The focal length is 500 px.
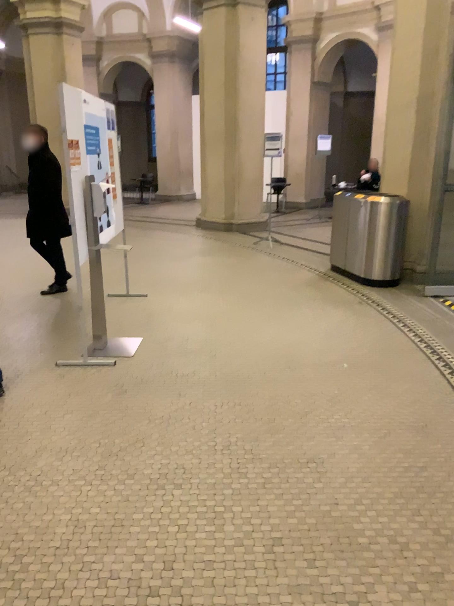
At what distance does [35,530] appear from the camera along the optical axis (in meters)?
2.09

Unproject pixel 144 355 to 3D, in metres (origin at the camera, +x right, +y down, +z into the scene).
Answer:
(-0.63, 0.45, 3.88)

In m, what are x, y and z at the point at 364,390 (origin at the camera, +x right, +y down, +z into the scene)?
(0.91, 0.62, 3.31)

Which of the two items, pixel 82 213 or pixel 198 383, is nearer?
pixel 198 383

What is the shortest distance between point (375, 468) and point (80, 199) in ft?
8.85

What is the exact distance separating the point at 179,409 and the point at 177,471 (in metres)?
0.62

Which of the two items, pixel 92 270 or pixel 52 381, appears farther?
pixel 92 270

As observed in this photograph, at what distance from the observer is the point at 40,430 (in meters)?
2.83

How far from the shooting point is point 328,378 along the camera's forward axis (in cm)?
348

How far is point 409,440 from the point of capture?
2736 millimetres

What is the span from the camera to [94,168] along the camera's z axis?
3.84m

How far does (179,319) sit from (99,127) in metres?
1.78

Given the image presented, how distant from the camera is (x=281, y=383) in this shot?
134 inches

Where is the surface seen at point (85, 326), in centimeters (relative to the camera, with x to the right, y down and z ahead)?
(-126, 27, 448)

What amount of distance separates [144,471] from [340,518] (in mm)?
957

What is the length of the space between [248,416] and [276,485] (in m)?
0.66

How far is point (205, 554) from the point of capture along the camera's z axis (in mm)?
1974

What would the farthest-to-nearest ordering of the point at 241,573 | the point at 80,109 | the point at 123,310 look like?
1. the point at 123,310
2. the point at 80,109
3. the point at 241,573

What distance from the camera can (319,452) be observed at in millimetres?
2639

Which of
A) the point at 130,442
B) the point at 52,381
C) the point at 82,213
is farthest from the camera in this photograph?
the point at 82,213

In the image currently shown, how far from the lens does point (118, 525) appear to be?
2119 mm

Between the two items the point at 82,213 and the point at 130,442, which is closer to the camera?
the point at 130,442

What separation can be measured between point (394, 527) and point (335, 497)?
0.28 meters
